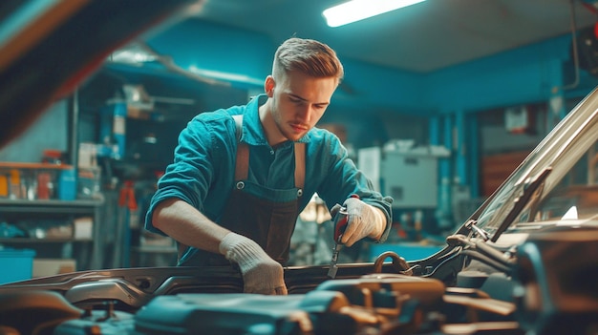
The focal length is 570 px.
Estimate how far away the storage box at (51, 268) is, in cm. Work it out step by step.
Opposite edges: (32, 267), (76, 267)
Real span ≈ 34.3 cm
Span in the image = 76 − 32 = 44 px
Distance = focal length × real span ÷ span in the image = 570 × 34.3 ÷ 44 = 444.3 cm
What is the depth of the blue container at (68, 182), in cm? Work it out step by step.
Opposite edges: (67, 169), (67, 200)
Real span ≈ 26.1 cm
Span in the image = 200 − 169 = 31 px
Distance = focal length × real span ÷ span in the image = 570 × 26.1 ÷ 31 = 479.9 cm
